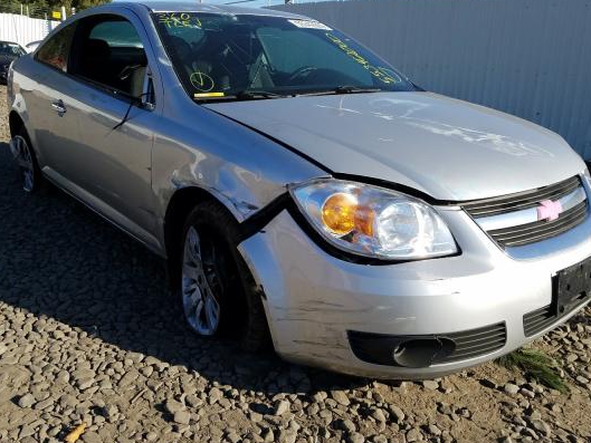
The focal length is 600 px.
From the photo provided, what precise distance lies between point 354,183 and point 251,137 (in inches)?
21.6

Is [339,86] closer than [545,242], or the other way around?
[545,242]

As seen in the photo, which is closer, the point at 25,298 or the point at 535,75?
the point at 25,298

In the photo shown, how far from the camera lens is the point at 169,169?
114 inches

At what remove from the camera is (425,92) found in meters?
3.78

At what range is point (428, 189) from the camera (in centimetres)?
220

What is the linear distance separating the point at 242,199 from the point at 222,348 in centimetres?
82

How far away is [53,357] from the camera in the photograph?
2789 mm

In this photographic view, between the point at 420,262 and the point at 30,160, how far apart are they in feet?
13.3

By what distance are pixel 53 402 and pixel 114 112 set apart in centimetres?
163

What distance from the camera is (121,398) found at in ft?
8.18

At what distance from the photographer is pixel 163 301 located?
133 inches

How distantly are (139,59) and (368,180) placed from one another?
72.9 inches

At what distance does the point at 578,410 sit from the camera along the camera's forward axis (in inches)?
100

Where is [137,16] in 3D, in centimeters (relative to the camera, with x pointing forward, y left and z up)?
(350, 92, 120)

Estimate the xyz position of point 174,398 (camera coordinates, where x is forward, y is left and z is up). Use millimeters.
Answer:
(2501, 494, -728)

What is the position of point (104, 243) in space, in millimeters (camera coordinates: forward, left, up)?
(4202, 1321, -154)

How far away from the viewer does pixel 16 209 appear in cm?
493

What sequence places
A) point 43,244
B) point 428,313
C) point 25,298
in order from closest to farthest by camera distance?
point 428,313, point 25,298, point 43,244

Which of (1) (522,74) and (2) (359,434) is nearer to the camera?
(2) (359,434)

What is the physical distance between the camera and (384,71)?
3916mm

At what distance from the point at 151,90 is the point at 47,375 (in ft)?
4.81

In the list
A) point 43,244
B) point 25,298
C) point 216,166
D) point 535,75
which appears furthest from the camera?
point 535,75
